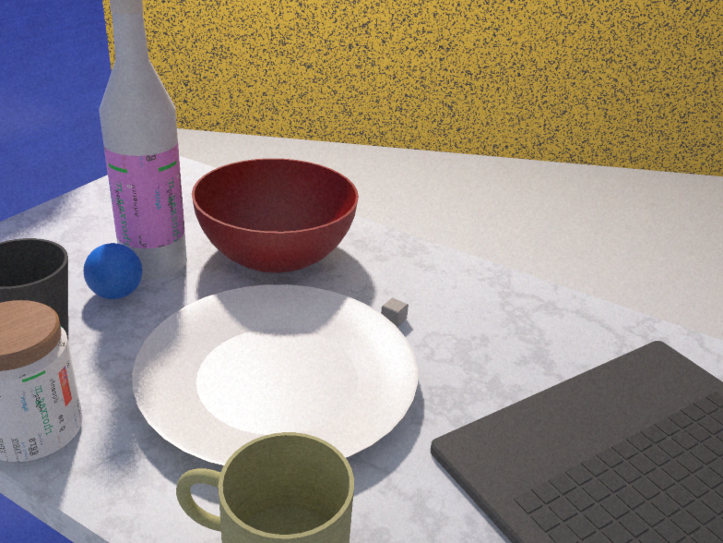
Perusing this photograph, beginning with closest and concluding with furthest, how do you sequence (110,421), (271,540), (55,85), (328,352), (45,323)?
(271,540) < (45,323) < (110,421) < (328,352) < (55,85)

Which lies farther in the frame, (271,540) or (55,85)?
(55,85)

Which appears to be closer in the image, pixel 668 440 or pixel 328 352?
pixel 668 440

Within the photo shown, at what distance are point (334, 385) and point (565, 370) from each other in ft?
0.777

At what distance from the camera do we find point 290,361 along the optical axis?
2.300 ft

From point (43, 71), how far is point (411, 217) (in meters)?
1.833

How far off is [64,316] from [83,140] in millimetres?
513

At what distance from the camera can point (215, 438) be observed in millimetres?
600

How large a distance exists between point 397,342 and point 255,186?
0.318m

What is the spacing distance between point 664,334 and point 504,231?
6.295ft

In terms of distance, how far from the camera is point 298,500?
55.0cm

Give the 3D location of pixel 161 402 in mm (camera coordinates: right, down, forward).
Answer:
(-175, 114, 627)

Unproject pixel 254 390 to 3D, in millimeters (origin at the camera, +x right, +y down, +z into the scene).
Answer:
(-99, 110, 663)

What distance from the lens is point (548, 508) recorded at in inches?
22.05

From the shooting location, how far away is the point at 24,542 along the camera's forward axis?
128.6 cm

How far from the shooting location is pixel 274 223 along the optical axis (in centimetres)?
91.7

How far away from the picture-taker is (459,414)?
660 mm

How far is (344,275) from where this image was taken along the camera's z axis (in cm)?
84.5

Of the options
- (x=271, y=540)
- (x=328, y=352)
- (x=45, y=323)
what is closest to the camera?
(x=271, y=540)

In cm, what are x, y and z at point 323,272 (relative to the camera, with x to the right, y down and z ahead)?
(-4.5, 0.2, 84.7)

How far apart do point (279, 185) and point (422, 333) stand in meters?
0.294

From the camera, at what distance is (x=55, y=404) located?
0.565 metres

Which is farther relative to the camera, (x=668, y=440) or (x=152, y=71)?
(x=152, y=71)
